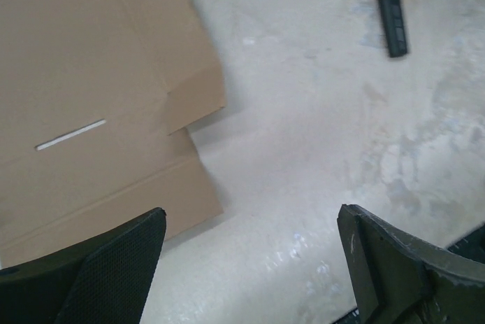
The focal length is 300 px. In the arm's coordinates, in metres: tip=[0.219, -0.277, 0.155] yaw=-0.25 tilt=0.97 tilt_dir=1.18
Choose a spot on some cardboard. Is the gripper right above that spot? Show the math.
Cardboard: pixel (98, 58)
Where the gripper would land: (234, 202)
Gap right in the picture ≈ -0.125 m
Gap up in the picture ≈ 0.129 m
Picture right, in the arm's axes = (cos(yaw), sin(yaw)) = (cos(-0.25), sin(-0.25)) = (0.969, -0.247)
Picture up, in the arm's axes = (-sin(yaw), cos(yaw)) = (0.247, 0.969)
Move = gap right × picture right + gap up × picture up = -0.125 × (0.969, -0.247) + 0.129 × (0.247, 0.969) = (-0.089, 0.156) m
Goal = tip + move = (0.219, -0.277) + (-0.089, 0.156) = (0.130, -0.121) m
Length of the move = √((-0.089)² + 0.156²) = 0.180 m
Lined up (within 0.02 m)? 0.180 ≥ 0.02, so no
